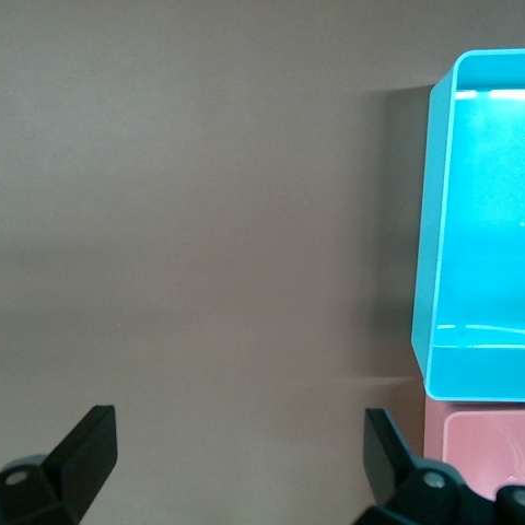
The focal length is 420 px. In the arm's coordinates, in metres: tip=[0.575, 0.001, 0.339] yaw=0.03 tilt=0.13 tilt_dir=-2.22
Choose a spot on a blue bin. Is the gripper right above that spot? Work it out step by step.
Blue bin: pixel (515, 322)
Spot straight below the gripper: (283, 252)
Gap right in the picture ≈ 0.273 m
Gap up in the picture ≈ -0.085 m
Picture right, in the arm's axes = (cos(yaw), sin(yaw)) = (cos(0.03), sin(0.03)) = (1.000, 0.030)
Picture up, in the arm's axes = (-sin(yaw), cos(yaw)) = (-0.030, 1.000)
Move = gap right * picture right + gap up * picture up = 0.273 * (1.000, 0.030) + (-0.085) * (-0.030, 1.000) = (0.276, -0.077) m
New position = tip + move = (0.575, 0.001) + (0.276, -0.077) = (0.851, -0.076) m
Length of the move = sqrt(0.276^2 + (-0.077)^2) = 0.287 m
Lined up (within 0.02 m)? 0.287 >= 0.02, so no
